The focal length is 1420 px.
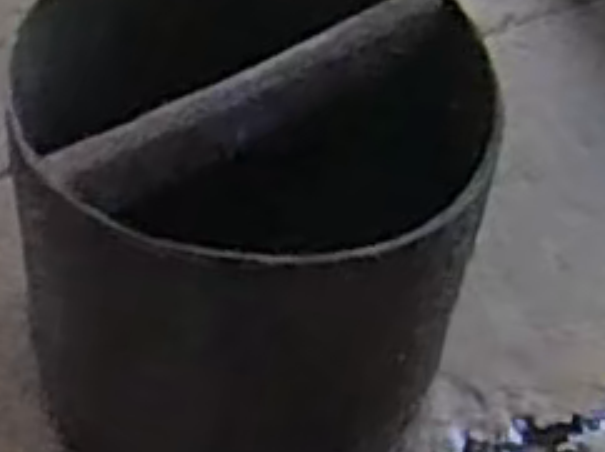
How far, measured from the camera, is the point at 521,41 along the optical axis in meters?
1.306

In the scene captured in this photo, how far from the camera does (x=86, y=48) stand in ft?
2.905

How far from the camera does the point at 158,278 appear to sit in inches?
38.59

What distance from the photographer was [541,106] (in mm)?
1246

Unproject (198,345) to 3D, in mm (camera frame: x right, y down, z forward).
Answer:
(-71, 82, 980)

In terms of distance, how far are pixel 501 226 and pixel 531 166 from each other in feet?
0.202

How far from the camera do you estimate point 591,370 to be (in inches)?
43.20

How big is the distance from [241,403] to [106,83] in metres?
0.244

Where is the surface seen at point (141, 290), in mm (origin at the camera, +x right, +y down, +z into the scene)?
(-112, 45, 982)

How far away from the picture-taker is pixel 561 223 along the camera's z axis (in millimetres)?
1186

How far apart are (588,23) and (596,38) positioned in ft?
0.074

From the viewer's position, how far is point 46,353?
1009 mm

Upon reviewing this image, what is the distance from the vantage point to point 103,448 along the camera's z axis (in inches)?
39.73

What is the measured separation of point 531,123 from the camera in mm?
1232

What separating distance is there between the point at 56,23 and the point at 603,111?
1.798 ft

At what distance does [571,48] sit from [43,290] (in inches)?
21.91

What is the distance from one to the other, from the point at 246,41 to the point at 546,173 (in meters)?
0.372

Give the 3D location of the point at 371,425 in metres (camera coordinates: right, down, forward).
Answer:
(0.044, 0.131, 0.954)
